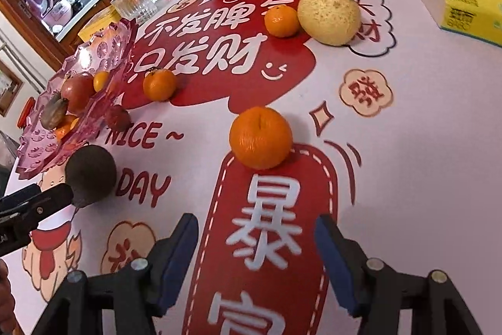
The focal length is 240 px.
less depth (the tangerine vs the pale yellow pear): The tangerine
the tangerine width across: 2 inches
